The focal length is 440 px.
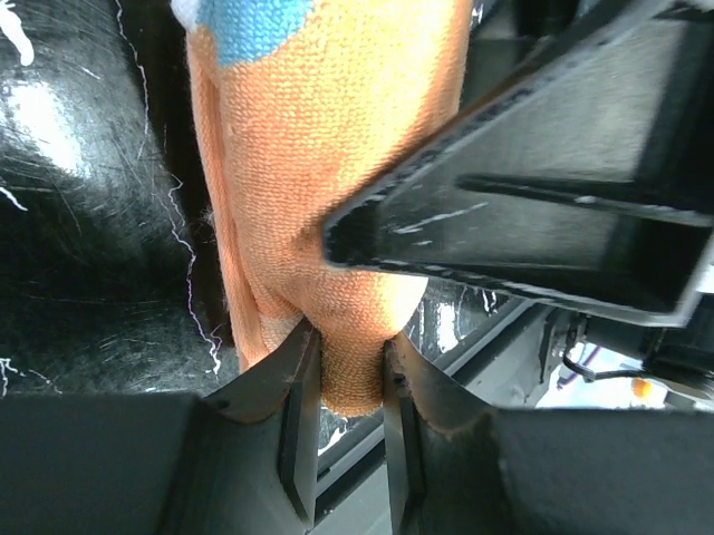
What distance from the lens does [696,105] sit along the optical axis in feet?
0.264

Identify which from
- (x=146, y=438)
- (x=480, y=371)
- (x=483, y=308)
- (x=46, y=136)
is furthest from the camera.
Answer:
(x=480, y=371)

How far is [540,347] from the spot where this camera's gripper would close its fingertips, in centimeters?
30.8

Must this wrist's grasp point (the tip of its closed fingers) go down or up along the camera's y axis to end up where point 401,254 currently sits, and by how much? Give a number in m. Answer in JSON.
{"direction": "up", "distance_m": 0.023}

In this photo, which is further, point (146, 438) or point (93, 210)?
point (93, 210)

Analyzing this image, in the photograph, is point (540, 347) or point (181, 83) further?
point (540, 347)

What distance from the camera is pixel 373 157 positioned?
0.322 ft

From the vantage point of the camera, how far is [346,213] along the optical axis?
0.098 m

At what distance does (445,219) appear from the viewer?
0.316 feet

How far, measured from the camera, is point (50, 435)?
0.105ft

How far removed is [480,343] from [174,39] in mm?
273

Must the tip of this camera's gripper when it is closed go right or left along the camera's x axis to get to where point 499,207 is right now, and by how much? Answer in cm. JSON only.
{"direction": "right", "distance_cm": 3.2}

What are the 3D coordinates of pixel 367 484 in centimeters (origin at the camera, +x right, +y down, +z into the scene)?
(0.5, 12.2, 24.7)

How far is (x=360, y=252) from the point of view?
0.337 ft

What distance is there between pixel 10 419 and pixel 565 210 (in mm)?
96

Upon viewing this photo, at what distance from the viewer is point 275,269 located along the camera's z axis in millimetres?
115

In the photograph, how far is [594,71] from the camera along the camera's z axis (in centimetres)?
7.9

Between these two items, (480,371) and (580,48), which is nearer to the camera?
(580,48)

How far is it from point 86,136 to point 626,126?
0.394 feet

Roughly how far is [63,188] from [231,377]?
8.3 centimetres

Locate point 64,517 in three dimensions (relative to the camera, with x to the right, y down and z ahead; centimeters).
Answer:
(-2.0, 1.6, 2.9)

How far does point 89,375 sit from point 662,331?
445mm

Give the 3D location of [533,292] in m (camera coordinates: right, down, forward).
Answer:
(0.039, 0.005, 0.097)

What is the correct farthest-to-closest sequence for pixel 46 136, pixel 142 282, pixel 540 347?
pixel 540 347, pixel 142 282, pixel 46 136

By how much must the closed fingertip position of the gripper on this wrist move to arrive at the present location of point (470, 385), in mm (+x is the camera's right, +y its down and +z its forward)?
(82, 62, 162)

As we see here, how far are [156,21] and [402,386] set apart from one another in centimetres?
10.7

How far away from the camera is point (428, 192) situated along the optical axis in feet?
0.307
